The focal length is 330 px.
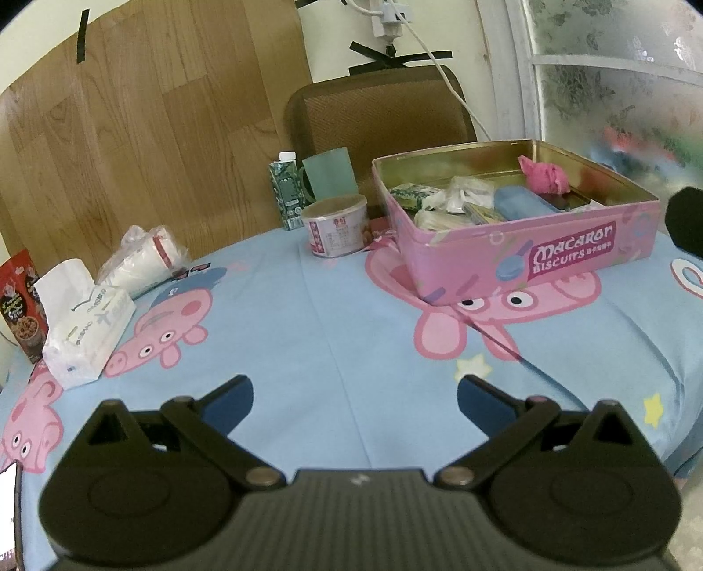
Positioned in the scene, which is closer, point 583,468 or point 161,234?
point 583,468

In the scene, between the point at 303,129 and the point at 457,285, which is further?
the point at 303,129

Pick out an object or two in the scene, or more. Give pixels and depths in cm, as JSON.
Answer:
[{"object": "blue cartoon-pig cloth", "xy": [285, 307], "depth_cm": 31.5}, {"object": "tissue pack", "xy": [88, 325], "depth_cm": 29.3}, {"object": "green carton", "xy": [286, 191], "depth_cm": 49.6}, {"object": "snack cup", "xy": [336, 226], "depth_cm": 36.0}, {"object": "open pink biscuit tin", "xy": [527, 259], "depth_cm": 24.5}]

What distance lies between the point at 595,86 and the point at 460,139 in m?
0.309

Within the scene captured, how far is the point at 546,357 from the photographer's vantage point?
19.9cm

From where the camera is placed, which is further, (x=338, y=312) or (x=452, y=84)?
(x=452, y=84)

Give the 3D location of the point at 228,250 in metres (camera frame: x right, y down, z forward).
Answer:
(-0.215, -0.080, 0.501)

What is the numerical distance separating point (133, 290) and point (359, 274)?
365 millimetres

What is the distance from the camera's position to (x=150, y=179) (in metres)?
0.463

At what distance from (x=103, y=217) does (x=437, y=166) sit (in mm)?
613

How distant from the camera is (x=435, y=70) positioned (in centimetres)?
50.3

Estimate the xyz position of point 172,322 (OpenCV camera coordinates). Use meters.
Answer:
(-0.224, 0.028, 0.343)

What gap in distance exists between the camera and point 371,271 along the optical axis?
0.319 meters

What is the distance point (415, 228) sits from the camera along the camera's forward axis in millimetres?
243

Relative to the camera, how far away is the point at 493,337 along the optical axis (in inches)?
8.78

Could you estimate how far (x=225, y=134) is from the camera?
473 millimetres

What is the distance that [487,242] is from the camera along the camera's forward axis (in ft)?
0.767

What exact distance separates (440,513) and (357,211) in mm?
347
